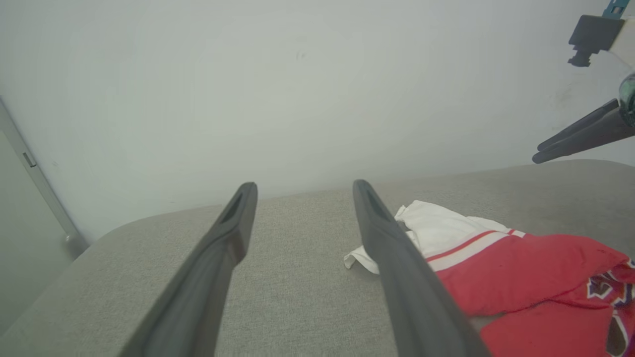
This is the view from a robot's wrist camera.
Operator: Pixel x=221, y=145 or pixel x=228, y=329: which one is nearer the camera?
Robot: pixel x=228, y=329
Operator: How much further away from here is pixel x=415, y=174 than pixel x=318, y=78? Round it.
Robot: 14 centimeters
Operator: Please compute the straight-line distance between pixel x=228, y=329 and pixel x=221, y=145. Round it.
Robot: 43 centimeters
